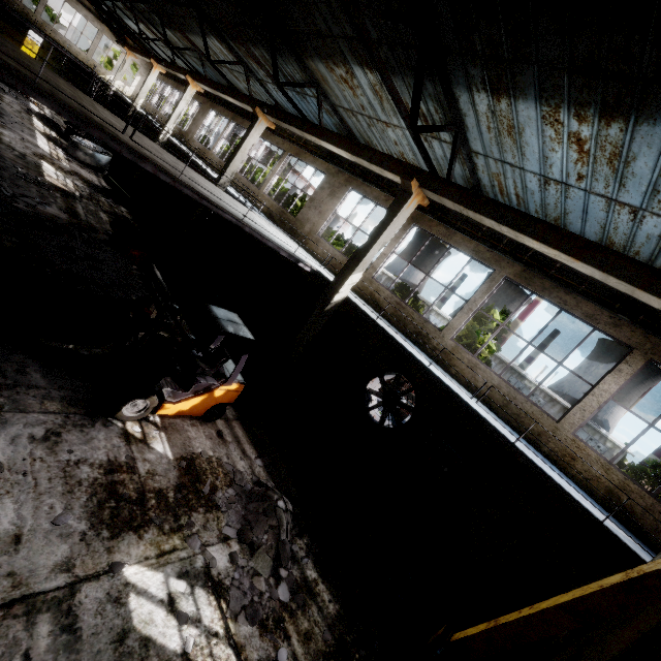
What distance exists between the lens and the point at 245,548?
18.8ft

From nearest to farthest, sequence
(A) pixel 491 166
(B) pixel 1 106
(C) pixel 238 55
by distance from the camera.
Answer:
(A) pixel 491 166 < (C) pixel 238 55 < (B) pixel 1 106

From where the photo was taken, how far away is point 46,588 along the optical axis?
147 inches

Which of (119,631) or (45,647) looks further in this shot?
(119,631)

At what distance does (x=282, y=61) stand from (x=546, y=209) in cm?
1183

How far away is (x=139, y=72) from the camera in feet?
118

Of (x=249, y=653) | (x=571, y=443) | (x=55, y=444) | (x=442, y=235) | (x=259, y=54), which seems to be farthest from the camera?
(x=259, y=54)

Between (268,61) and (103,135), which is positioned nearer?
(103,135)

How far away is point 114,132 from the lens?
6.65m

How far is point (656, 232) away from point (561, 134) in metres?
3.13

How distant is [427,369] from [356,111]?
10.4 meters

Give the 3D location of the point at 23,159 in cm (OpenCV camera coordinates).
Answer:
(-1274, -709, 1370)

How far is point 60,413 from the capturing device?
5.57m

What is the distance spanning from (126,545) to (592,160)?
1073cm

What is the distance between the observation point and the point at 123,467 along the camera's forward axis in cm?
551

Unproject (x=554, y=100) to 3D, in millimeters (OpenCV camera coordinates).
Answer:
(4218, -4335, 6234)

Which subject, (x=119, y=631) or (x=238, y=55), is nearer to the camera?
(x=119, y=631)

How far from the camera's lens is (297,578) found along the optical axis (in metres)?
5.91

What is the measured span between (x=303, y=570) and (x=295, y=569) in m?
0.17

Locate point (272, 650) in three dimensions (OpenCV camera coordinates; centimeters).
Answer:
(-83, 455, 470)

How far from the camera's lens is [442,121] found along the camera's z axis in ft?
30.6

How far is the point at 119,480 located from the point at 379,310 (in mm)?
9663

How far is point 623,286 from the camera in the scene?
6.46 metres
